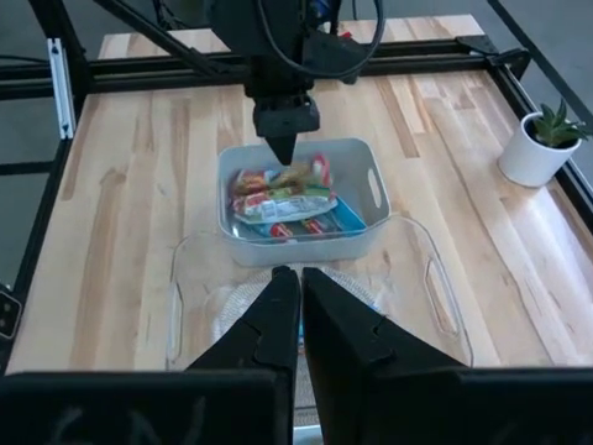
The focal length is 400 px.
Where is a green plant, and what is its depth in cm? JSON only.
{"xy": [557, 134], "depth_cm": 51.8}
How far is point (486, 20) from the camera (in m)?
2.412
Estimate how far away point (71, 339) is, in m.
0.455
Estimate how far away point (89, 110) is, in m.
0.684
